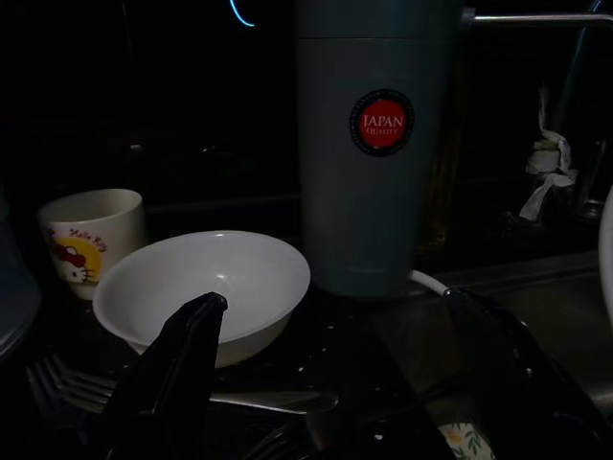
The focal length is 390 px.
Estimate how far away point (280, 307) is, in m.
0.303
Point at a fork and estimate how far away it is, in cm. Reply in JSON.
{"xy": [88, 392], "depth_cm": 25.6}
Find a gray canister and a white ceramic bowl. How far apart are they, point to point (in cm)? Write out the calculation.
Gray canister: at (374, 57), depth ≈ 26.2 cm
White ceramic bowl: at (262, 277), depth ≈ 33.4 cm
Gap in the image plane ≈ 17.8 cm
Depth gap = 33.4 - 26.2 = 7.2 cm
Total distance = sqrt(gap in the image plane^2 + depth gap^2) = sqrt(17.8^2 + 7.2^2) = 19.2 cm
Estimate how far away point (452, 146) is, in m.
0.385
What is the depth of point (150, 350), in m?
0.079
